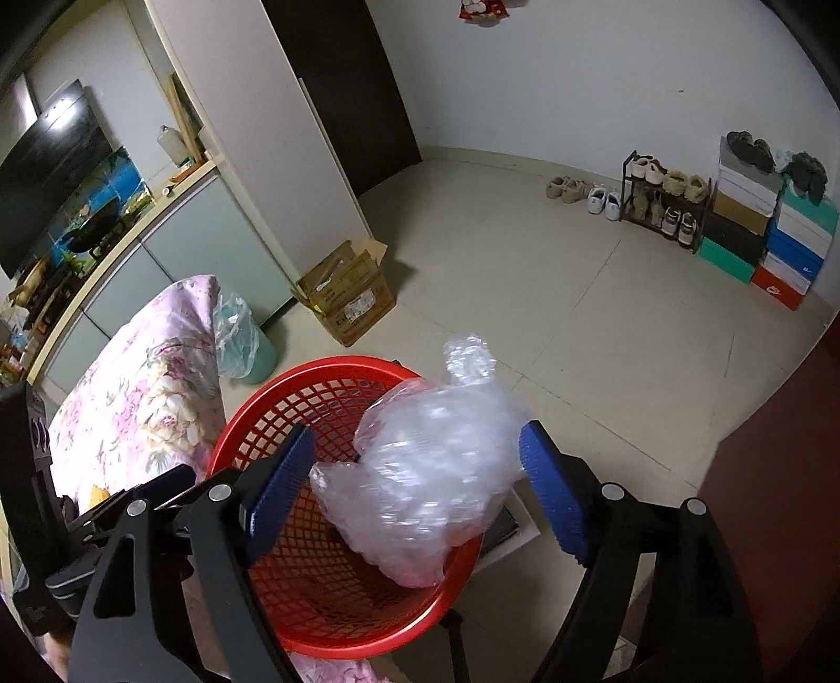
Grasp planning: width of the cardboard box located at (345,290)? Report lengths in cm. approximately 29.2 cm
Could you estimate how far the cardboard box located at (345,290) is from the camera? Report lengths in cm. approximately 105.6 cm
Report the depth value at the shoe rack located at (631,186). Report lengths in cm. approximately 109.1 cm
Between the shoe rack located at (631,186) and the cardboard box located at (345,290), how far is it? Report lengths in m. approximately 1.318 m
